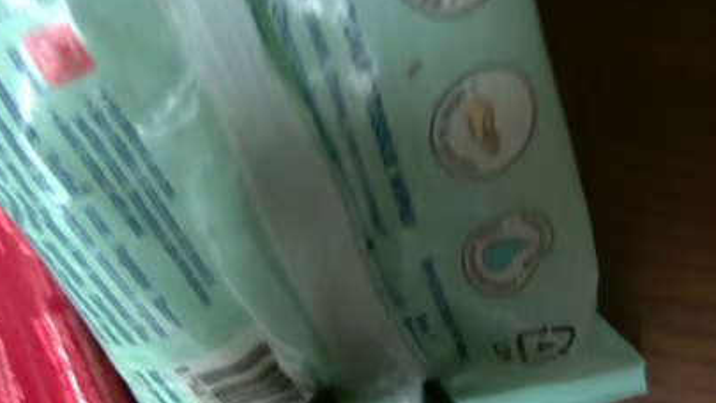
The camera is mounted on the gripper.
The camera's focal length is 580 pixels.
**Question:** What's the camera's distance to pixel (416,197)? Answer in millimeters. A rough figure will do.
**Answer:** 71 mm

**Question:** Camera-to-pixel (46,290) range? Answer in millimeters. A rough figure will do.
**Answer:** 86 mm

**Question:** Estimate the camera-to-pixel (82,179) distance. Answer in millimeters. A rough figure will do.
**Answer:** 68 mm

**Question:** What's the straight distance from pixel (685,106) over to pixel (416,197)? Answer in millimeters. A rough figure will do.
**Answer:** 49 mm

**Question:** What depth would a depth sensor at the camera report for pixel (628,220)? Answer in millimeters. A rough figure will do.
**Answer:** 93 mm

